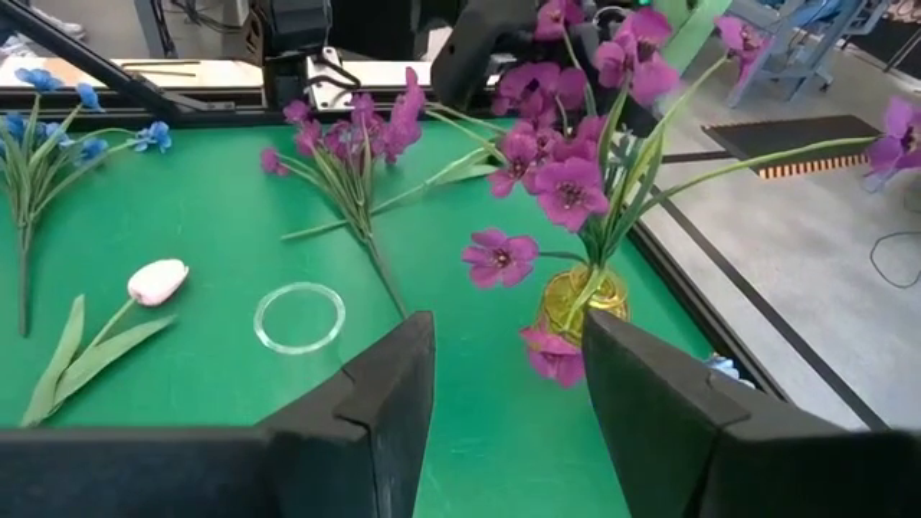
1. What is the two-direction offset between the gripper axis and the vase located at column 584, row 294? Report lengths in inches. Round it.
Move 3 in right and 4 in down.
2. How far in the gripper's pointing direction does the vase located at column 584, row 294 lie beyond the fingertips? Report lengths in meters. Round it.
Close to 0.22 m.
